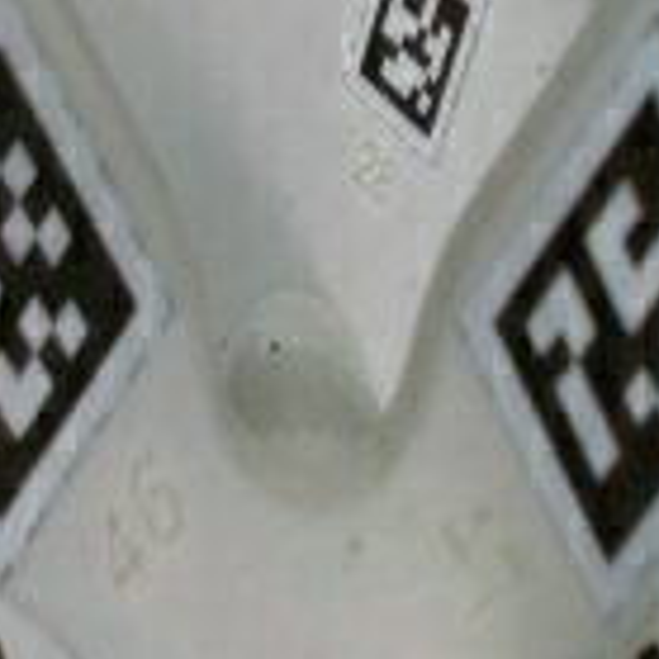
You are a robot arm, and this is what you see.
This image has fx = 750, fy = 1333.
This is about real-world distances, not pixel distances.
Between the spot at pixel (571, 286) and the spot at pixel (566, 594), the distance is 19 millimetres.
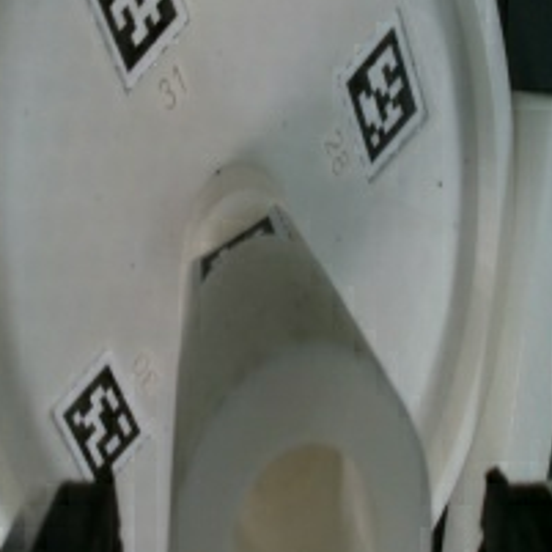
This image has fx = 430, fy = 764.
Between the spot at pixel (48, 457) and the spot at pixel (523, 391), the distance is 179 millimetres.
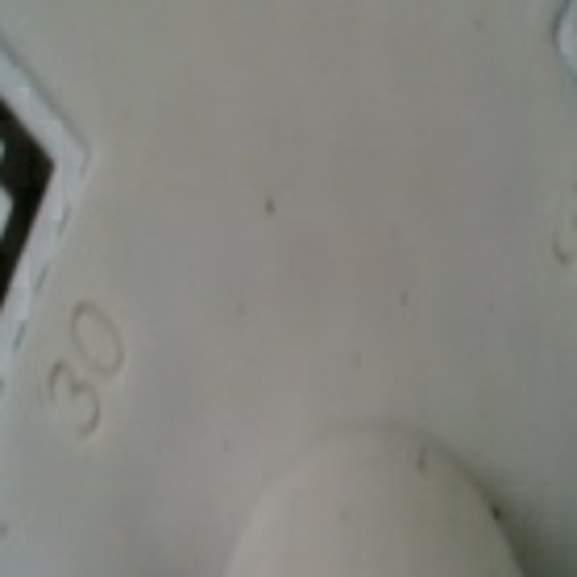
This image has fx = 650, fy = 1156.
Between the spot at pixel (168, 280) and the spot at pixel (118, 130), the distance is 11 millimetres.
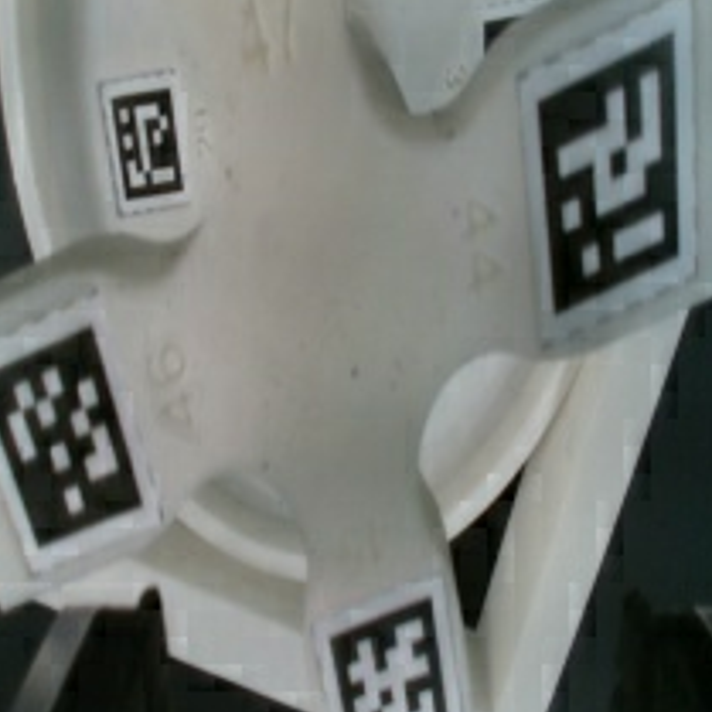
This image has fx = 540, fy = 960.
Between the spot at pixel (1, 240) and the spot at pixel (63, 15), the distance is 54 millimetres.
